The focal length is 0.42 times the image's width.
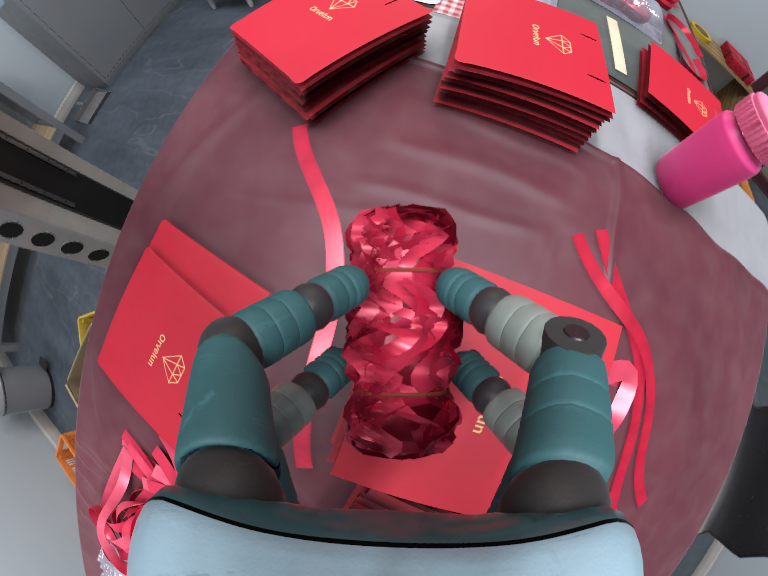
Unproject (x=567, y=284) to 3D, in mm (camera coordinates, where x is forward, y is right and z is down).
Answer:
(255, 163, -3)

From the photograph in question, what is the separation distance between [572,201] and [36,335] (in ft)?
7.702

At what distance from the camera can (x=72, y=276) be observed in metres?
1.085

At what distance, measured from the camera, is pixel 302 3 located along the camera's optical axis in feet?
0.774

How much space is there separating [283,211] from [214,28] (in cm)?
187.3

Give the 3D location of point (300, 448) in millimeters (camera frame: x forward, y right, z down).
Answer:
(248, -72, 138)

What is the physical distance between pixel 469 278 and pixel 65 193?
2.514ft

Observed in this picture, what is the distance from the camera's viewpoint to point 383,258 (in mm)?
123

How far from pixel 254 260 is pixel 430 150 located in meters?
0.186

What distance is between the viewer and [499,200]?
26.6 cm

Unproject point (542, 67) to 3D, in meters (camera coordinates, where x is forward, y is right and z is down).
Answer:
(0.214, 0.139, -0.194)

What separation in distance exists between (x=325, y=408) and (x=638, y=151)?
0.427 metres

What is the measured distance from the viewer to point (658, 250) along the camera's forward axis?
0.253 m

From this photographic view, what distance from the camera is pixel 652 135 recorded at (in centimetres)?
26.9

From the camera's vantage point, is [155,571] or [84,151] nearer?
[155,571]

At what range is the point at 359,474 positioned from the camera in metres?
0.175

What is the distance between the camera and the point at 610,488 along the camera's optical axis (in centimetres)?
22.8

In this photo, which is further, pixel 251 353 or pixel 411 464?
pixel 411 464

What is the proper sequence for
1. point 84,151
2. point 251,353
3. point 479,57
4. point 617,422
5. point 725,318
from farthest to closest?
point 84,151
point 725,318
point 479,57
point 617,422
point 251,353

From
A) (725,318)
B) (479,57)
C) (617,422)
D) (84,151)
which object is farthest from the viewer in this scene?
(84,151)

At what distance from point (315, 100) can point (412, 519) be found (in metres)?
0.307

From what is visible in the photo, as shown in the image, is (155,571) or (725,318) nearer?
(155,571)

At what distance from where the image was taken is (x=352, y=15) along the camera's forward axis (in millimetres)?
230
